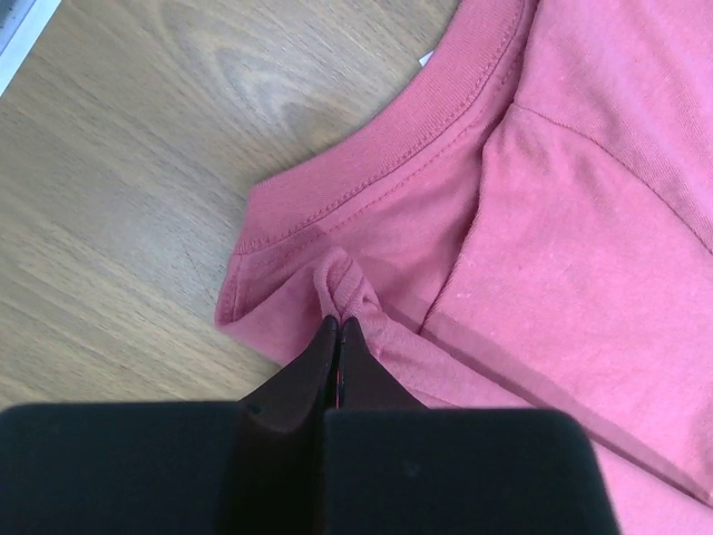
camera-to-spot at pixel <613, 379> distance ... 8.3 inches
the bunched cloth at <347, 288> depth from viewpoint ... 6.5 inches
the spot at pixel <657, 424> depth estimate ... 8.8 inches
